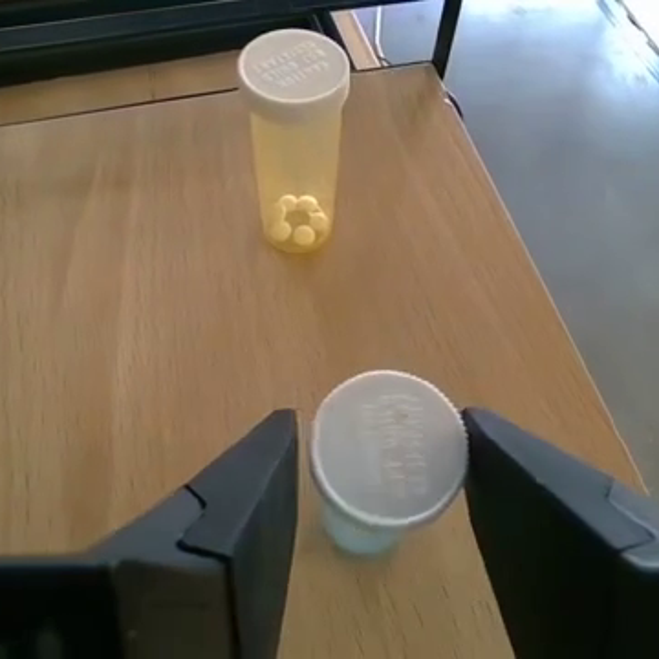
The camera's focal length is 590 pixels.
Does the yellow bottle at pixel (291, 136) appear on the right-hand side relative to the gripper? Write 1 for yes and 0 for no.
0
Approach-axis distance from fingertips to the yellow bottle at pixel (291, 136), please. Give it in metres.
0.057 m
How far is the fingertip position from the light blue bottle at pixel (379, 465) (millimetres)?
16 mm
